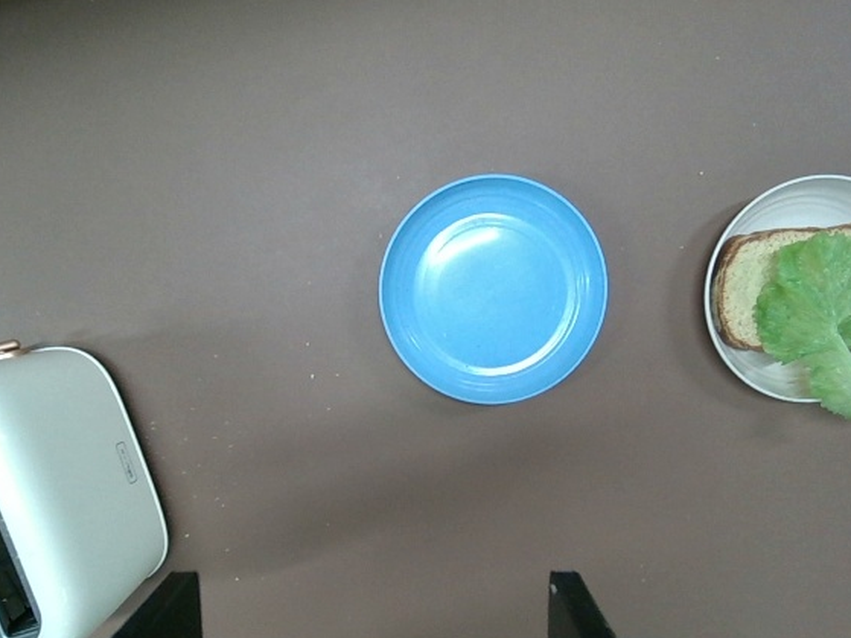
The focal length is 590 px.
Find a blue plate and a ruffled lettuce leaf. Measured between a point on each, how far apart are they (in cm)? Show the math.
Blue plate: at (492, 280), depth: about 52.6 cm
Ruffled lettuce leaf: at (827, 285), depth: about 48.5 cm
Gap in the image plane: about 27.3 cm
Depth gap = 52.6 - 48.5 = 4.1 cm
Total distance = sqrt(gap in the image plane^2 + depth gap^2) = sqrt(27.3^2 + 4.1^2) = 27.6 cm
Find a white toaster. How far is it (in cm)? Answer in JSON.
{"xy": [38, 494], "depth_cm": 40.2}
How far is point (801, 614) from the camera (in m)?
0.57
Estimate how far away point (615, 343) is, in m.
0.54
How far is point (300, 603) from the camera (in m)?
0.57
